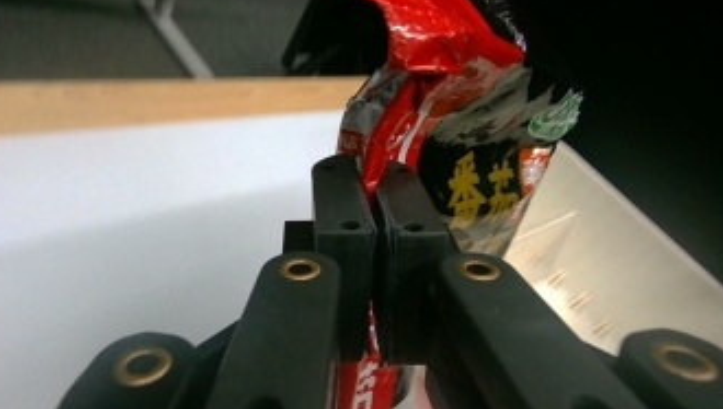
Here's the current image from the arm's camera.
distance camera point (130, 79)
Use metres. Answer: Approx. 1.418 m.
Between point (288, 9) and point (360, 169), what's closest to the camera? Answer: Point (360, 169).
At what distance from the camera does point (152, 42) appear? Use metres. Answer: Approx. 1.602 m.
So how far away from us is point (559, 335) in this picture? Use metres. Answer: Approx. 0.062 m.
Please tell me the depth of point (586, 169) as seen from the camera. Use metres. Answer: Approx. 0.388 m.
